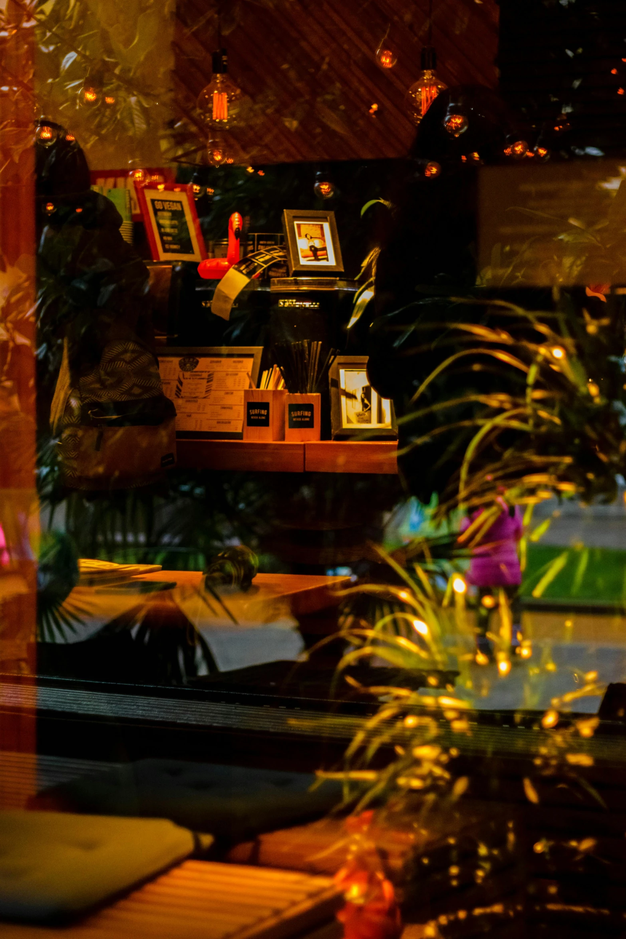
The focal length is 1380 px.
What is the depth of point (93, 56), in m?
3.93
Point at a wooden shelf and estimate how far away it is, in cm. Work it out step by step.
Position in the image: (289, 455)
Opposite edges: (178, 454), (394, 457)
Apparent size = √((394 − 178)² + (457 − 454)²) = 216 px
Physical size ≈ 59.6 cm
Depth = focal length × physical size ÷ apparent size = 1380 × 59.6 ÷ 216 = 380.8 cm
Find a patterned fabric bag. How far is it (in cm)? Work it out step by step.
Position in the image: (114, 420)
Opposite edges: (110, 487), (119, 339)
Apparent size = √((119 − 110)² + (487 − 339)²) = 148 px
Physical size ≈ 42.1 cm
Depth = focal length × physical size ÷ apparent size = 1380 × 42.1 ÷ 148 = 392.6 cm
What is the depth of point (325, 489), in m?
3.78
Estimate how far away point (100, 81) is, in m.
3.93
